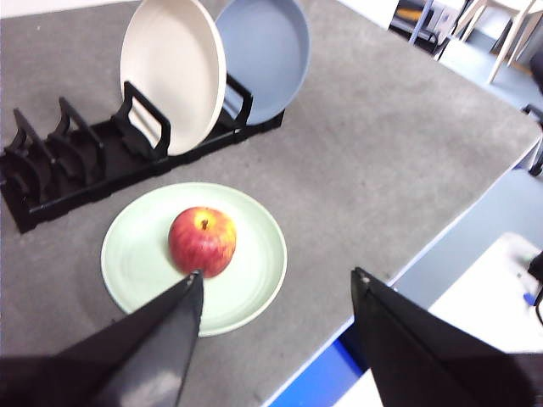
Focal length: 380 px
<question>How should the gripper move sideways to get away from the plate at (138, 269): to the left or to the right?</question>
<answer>right</answer>
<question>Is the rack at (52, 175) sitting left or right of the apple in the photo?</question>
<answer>left</answer>
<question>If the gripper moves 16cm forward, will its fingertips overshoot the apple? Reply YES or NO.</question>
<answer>NO</answer>
